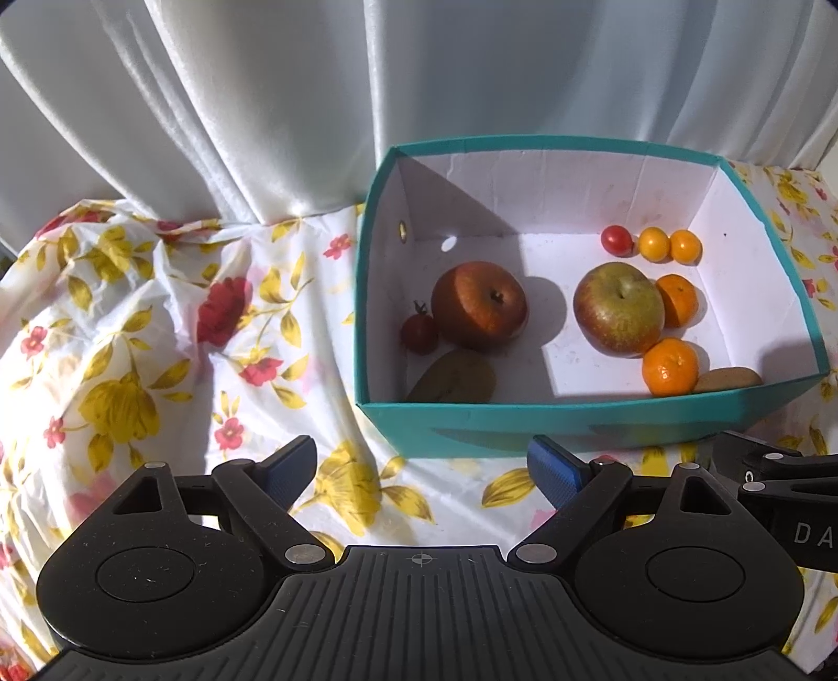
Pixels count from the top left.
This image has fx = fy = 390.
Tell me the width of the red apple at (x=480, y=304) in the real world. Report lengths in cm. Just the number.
6.5
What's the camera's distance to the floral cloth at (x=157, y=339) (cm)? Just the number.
29.6
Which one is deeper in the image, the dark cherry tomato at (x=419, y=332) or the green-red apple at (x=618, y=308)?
dark cherry tomato
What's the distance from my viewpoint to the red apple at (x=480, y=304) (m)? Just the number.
0.251
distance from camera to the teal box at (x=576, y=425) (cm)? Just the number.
17.8
